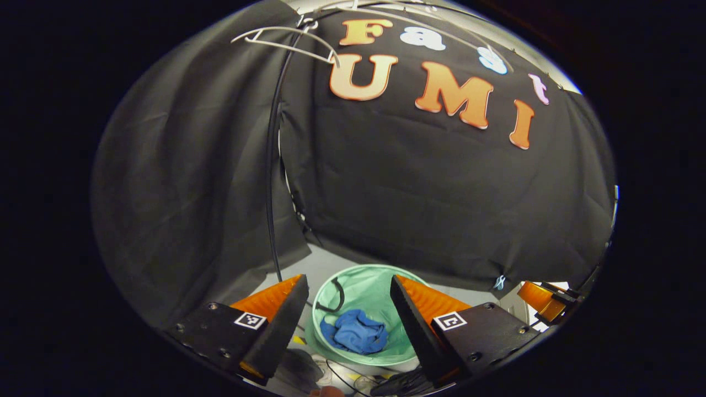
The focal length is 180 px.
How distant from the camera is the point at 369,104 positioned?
0.693m

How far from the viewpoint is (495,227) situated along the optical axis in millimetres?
762

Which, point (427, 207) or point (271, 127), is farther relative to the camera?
point (427, 207)

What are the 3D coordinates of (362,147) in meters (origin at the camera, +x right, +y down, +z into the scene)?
(0.050, -0.295, 0.814)

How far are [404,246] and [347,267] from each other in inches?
14.68

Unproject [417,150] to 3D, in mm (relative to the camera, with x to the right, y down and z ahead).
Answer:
(301, -264, 734)

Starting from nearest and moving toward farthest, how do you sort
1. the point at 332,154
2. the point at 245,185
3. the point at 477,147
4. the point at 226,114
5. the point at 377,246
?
the point at 226,114 → the point at 477,147 → the point at 245,185 → the point at 332,154 → the point at 377,246

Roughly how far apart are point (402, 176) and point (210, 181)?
0.870m

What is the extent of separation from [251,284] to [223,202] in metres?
0.570

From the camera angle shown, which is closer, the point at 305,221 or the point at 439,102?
the point at 439,102

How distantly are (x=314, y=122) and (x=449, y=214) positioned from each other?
89.9 centimetres

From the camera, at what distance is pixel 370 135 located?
0.768 metres

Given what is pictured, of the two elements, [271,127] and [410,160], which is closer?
[271,127]

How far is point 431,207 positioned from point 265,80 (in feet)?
3.702

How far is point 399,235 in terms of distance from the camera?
0.983m

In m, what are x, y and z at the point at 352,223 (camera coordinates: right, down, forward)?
(0.003, 0.147, 1.041)

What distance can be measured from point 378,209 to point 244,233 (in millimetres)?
741

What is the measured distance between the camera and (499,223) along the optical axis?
0.738 metres

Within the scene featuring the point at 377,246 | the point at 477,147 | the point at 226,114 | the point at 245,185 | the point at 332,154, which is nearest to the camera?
the point at 226,114

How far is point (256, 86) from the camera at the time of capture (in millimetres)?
562

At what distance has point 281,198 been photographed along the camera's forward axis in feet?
3.095

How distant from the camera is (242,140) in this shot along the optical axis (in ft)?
2.124

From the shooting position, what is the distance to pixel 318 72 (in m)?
0.660
